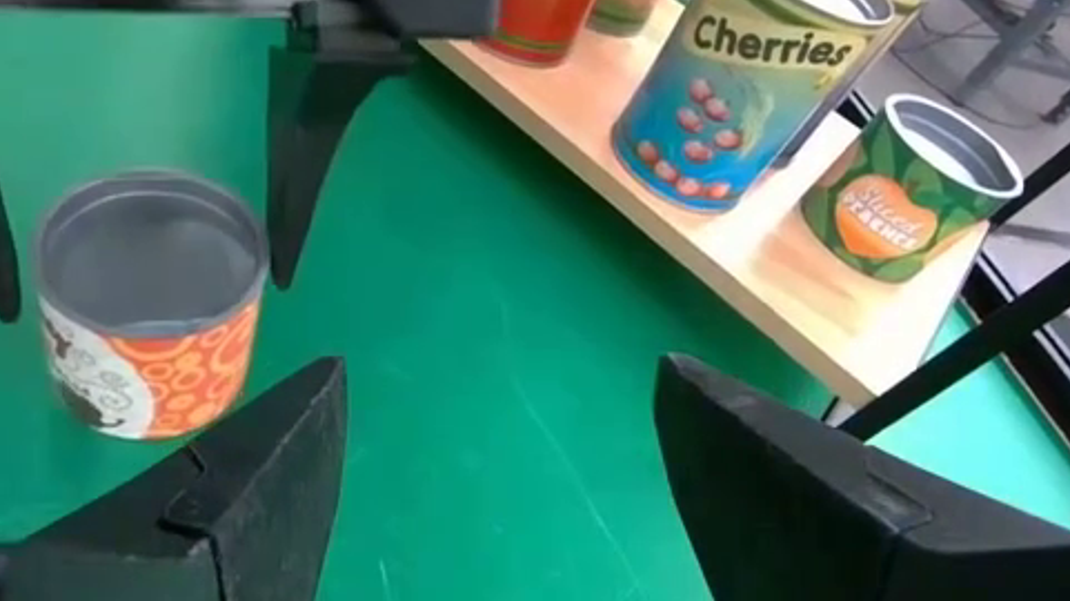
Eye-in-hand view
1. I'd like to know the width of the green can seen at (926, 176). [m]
Around 0.057 meters across.
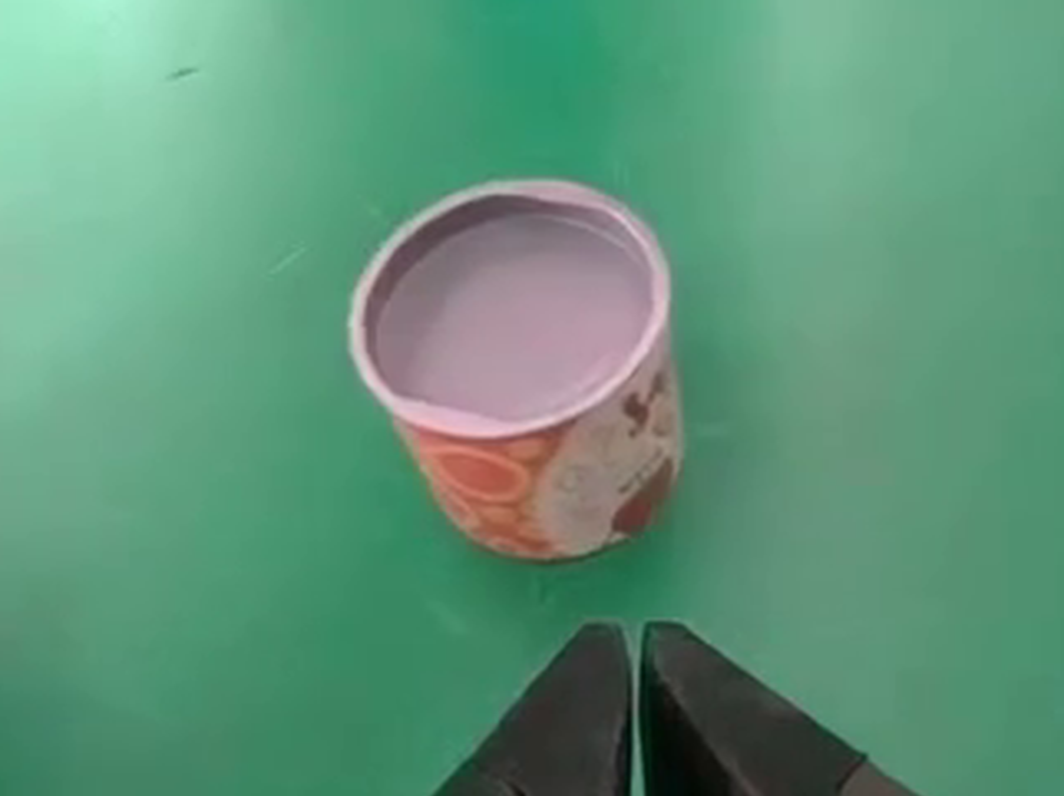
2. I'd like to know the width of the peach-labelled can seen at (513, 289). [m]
Around 0.058 meters across.
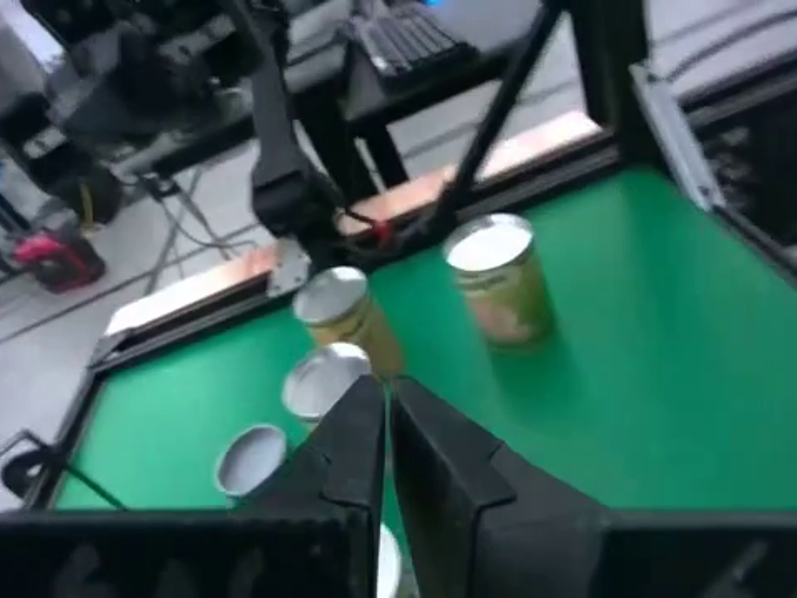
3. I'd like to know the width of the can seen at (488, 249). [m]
Around 0.062 meters across.
